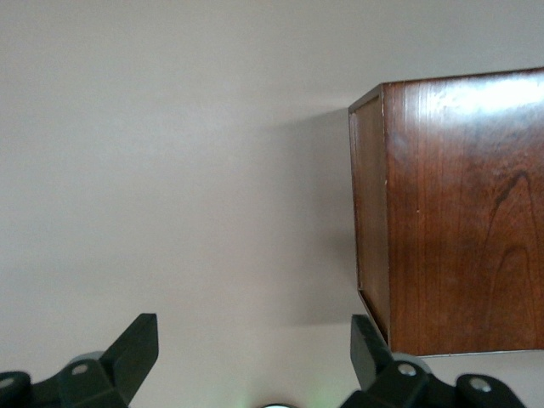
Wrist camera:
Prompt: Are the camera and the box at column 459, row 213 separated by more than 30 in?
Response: no

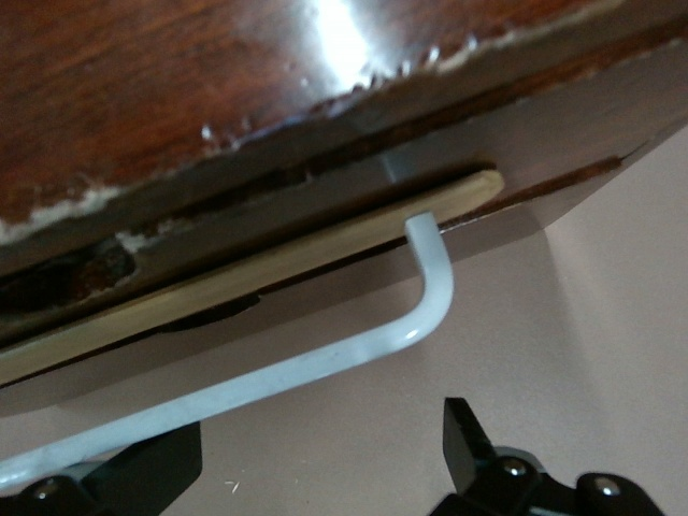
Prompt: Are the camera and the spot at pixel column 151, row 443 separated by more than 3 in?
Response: yes

